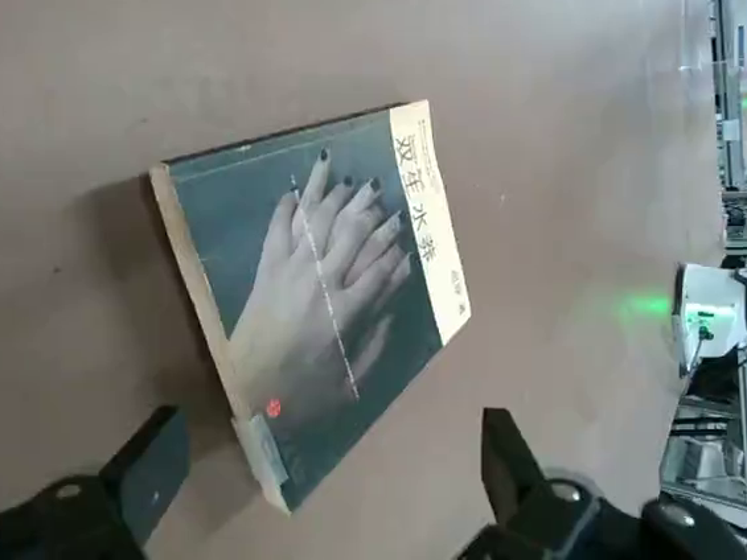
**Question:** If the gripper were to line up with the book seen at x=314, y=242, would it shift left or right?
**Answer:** Hmm, left.

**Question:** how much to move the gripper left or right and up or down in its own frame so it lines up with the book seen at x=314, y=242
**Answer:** It's 0.019 m left and 0.041 m up in the gripper's frame.

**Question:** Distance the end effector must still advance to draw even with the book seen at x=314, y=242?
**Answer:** Looks like 0.107 m.

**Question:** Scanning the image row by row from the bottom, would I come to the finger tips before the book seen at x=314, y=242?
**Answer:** Yes.

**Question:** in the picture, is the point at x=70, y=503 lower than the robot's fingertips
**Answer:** Yes.

